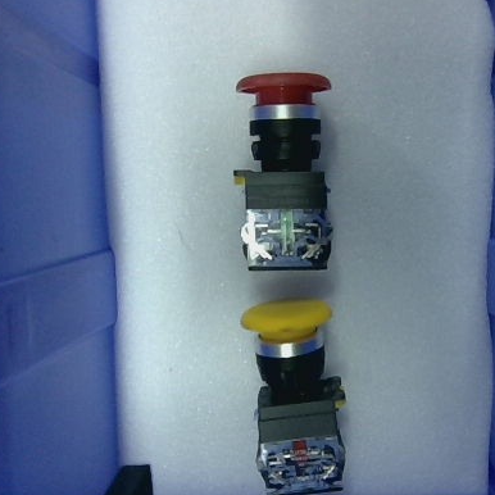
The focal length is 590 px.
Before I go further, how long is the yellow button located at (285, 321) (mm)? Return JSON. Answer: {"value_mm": 36}
